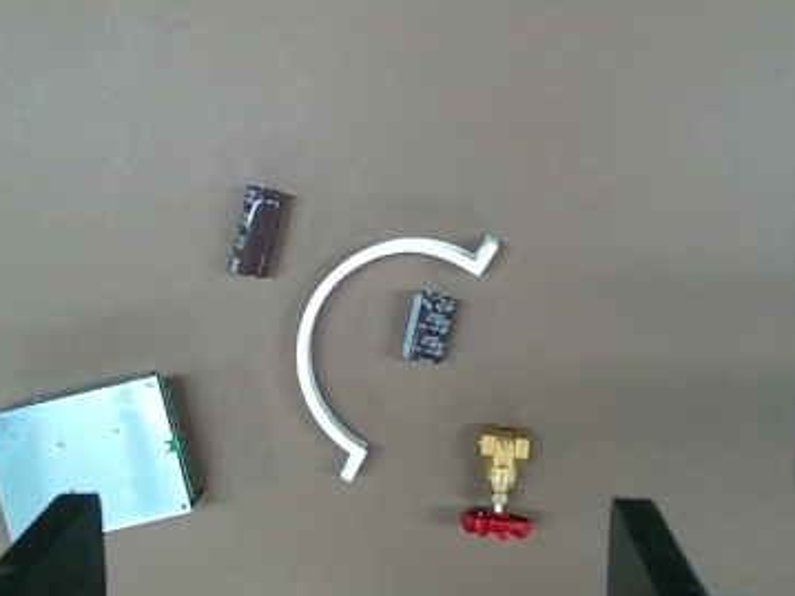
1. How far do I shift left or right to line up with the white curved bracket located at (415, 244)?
1.3 centimeters to the right.
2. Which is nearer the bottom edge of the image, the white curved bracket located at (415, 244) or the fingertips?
The fingertips.
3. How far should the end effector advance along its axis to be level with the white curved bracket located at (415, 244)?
43.5 centimeters.
